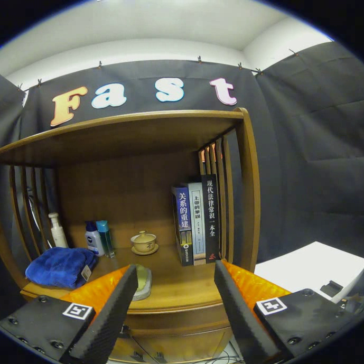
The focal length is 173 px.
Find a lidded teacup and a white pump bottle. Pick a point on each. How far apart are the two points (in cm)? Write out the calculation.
Lidded teacup: at (144, 242), depth ≈ 54.9 cm
White pump bottle: at (57, 231), depth ≈ 50.3 cm
Gap in the image plane ≈ 31.3 cm
Depth gap = 54.9 − 50.3 = 4.6 cm
Total distance = √(gap in the image plane² + depth gap²) = √(31.3² + 4.6²) = 31.6 cm
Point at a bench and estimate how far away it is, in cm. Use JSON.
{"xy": [180, 294], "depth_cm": 33.4}
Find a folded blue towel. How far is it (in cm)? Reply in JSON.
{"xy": [62, 267], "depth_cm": 35.2}
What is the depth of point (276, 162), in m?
1.018
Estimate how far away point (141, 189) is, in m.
0.635
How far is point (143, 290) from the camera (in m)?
0.327
